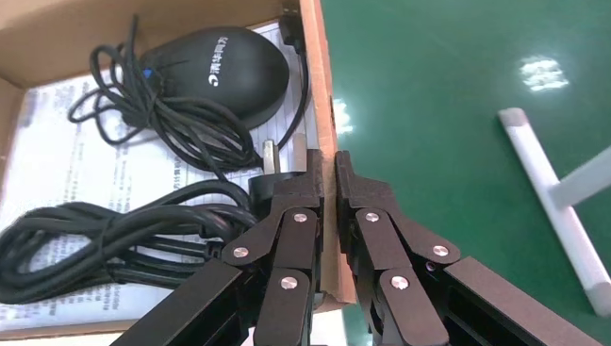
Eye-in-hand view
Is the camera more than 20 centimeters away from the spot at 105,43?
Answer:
Yes.
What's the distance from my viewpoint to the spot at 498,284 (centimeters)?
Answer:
9 centimeters.
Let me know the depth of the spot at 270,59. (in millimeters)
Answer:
216 millimeters.
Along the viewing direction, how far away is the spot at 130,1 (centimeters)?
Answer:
24 centimeters.
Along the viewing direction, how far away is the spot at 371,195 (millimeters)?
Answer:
127 millimeters.
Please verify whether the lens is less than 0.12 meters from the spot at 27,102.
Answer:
No.
